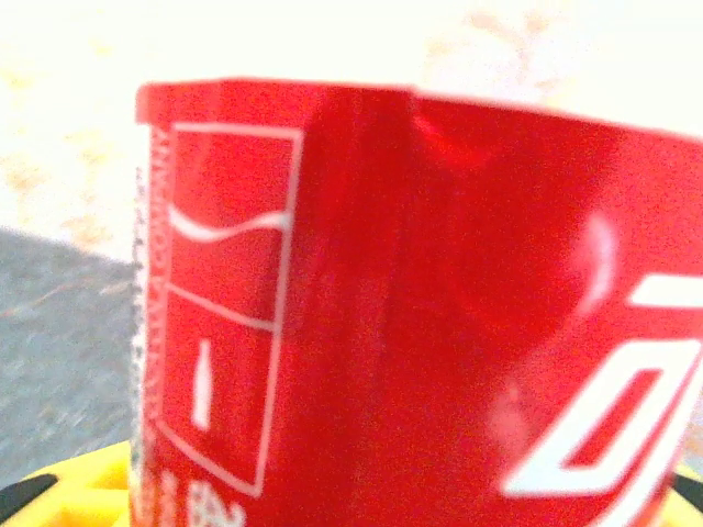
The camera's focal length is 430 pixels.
the spot at (62, 188) / the spot at (48, 96) distance (mm) = 113
point-to-point distance the spot at (123, 287)–the spot at (43, 172) (mm) = 158
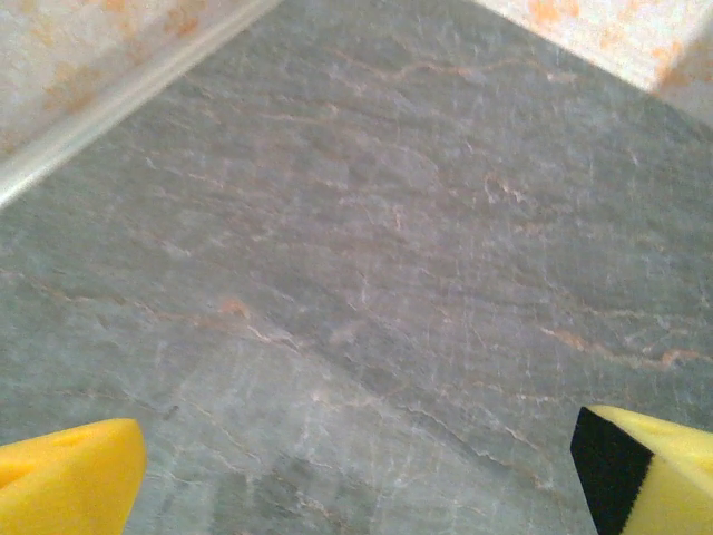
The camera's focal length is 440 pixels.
the spot at (269, 134) / the spot at (428, 495) distance (mm) = 287
point-to-point distance the spot at (480, 485)–the spot at (440, 40) (mm) = 404
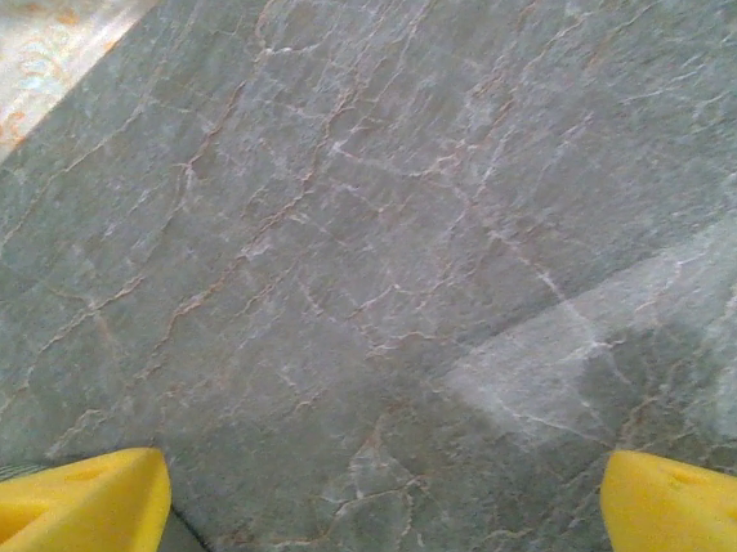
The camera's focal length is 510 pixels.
the spot at (683, 523) / the spot at (116, 126) distance (mm) = 236
point-to-point distance the spot at (680, 404)–the spot at (723, 366) (mm) = 12
